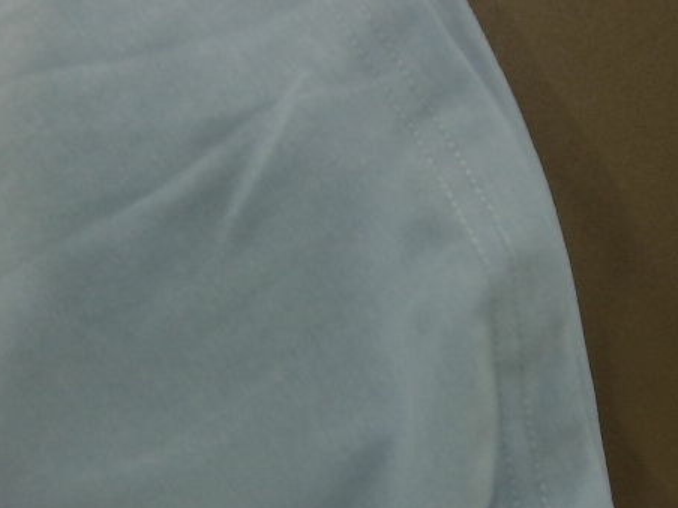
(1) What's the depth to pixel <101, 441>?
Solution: About 17.4 cm.
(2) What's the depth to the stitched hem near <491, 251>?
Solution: About 16.6 cm.
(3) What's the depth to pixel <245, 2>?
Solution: About 18.2 cm.
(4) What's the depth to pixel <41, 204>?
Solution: About 18.1 cm.
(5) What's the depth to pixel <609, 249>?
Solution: About 16.8 cm.
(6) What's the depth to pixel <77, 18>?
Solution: About 18.6 cm.
